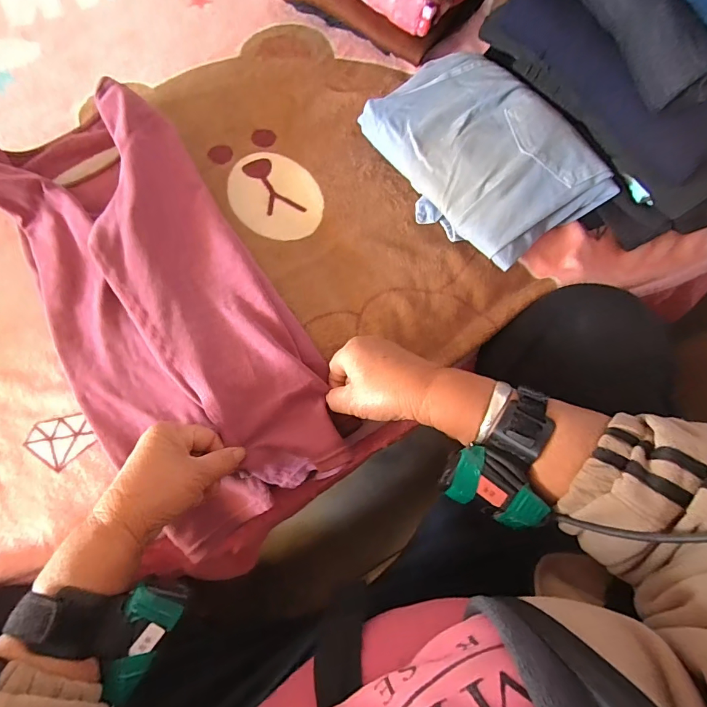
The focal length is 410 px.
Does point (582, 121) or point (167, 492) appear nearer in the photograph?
point (167, 492)

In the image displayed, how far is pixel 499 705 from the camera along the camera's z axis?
0.185m

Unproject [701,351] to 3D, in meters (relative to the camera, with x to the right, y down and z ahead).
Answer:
(0.477, -0.003, 0.566)

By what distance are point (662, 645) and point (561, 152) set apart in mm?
412

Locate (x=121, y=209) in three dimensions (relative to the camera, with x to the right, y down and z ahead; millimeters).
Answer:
(-245, -152, 436)

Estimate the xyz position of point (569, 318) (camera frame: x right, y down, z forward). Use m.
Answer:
(0.190, -0.031, 0.361)

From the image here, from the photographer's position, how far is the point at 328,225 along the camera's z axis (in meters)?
0.469

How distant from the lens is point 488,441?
312mm

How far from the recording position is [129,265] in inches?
16.35

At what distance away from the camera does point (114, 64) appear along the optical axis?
23.40 inches

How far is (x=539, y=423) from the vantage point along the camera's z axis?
0.977 feet

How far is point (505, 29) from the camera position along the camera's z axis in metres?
0.458

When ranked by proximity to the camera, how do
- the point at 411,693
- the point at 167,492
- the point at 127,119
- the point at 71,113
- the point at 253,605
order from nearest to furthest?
the point at 411,693
the point at 167,492
the point at 127,119
the point at 71,113
the point at 253,605

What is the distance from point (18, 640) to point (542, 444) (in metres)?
0.354

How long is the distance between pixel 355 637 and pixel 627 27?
0.519 m

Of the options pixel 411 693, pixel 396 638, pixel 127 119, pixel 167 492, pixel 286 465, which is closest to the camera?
pixel 411 693

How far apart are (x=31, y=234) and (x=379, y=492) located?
63.4 cm

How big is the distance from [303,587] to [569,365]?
60.3 cm

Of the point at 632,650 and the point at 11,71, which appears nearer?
the point at 632,650

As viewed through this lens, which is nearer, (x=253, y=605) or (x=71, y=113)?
(x=71, y=113)

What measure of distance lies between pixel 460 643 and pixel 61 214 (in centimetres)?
56.3

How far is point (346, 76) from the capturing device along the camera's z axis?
56.2 cm

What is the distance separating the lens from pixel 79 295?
0.430 meters
